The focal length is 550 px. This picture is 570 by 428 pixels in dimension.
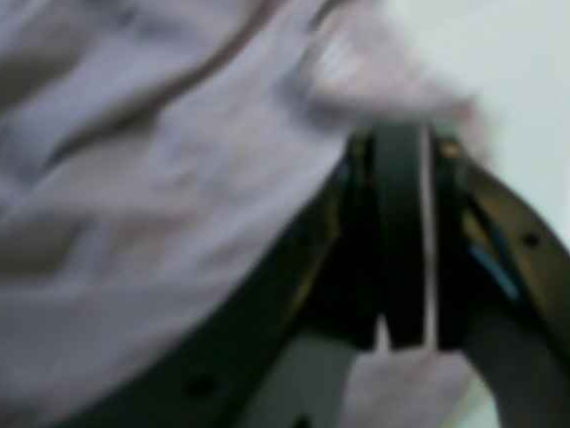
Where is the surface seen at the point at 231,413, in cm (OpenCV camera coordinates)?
(-0.5, 2.0, 5.9)

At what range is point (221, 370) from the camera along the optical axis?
0.07 m

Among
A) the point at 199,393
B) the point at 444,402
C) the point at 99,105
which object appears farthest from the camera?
the point at 99,105

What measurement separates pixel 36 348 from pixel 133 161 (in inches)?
3.91

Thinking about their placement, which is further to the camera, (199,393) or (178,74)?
(178,74)

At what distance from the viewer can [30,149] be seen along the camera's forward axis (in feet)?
1.06

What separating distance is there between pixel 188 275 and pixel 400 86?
15.4cm

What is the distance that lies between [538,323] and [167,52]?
12.32 inches

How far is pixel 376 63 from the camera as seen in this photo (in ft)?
1.05

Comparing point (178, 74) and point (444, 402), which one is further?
point (178, 74)

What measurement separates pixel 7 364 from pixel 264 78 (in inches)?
7.33

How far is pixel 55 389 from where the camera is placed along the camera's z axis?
0.27 m

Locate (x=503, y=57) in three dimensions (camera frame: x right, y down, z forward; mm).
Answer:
(133, -97, 312)

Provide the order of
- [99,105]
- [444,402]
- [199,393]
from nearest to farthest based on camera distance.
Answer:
[199,393], [444,402], [99,105]

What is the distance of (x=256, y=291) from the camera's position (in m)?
0.08

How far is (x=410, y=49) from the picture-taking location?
1.084 ft

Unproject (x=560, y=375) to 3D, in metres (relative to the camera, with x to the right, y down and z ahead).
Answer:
(0.031, 0.018, 0.057)

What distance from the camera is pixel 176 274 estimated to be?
0.28 meters

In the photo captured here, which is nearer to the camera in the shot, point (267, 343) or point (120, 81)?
point (267, 343)

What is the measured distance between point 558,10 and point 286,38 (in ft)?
0.58

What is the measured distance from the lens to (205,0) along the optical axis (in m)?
0.35

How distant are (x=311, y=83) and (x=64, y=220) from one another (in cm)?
14.2

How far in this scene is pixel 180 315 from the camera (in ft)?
0.88
